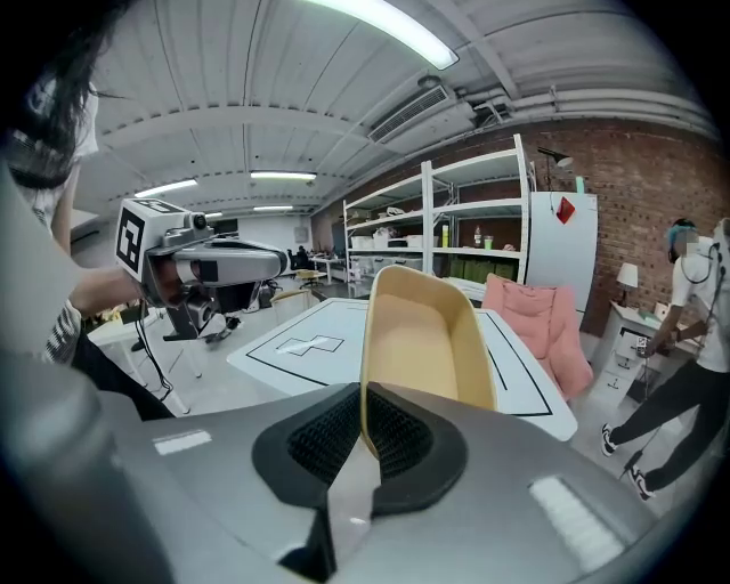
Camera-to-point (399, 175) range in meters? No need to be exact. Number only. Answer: 2.8
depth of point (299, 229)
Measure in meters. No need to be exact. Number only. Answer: 6.2
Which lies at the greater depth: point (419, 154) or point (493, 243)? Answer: point (419, 154)
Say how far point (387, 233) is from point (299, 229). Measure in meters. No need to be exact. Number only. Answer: 4.8
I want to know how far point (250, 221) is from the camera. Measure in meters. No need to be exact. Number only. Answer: 5.5
